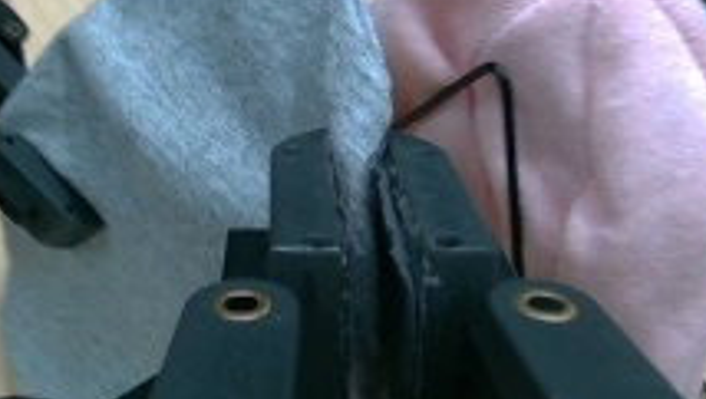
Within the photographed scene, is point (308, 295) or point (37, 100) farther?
point (37, 100)

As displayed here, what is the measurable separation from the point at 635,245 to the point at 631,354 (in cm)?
13.8

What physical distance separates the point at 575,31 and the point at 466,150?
0.05 meters

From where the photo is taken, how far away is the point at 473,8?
199 millimetres

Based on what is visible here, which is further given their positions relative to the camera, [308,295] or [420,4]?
[420,4]

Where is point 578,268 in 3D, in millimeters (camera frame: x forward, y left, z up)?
(202, -61, -18)

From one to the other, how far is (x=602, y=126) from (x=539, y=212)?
0.03 meters

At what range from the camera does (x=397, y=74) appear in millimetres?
219

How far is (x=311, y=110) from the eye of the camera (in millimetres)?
129

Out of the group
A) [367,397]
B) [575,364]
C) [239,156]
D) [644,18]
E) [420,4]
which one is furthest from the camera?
[420,4]

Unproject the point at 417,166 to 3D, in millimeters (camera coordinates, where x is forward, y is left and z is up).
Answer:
(98, -8, 5)

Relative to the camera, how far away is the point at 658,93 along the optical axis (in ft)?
0.61

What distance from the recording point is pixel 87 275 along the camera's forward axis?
223mm

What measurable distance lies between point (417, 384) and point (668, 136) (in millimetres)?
133

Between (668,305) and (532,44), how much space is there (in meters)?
0.08

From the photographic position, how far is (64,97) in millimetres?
194

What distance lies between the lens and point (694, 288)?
197mm

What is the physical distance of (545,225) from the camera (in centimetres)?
20.8

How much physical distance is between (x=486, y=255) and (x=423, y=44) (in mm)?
142

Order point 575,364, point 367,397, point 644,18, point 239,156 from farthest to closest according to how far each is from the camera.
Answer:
point 644,18 → point 239,156 → point 367,397 → point 575,364

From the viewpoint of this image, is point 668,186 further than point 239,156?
Yes

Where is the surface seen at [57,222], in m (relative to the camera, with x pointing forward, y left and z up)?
(0.208, 0.088, -0.007)

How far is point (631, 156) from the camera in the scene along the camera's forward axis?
19.0cm
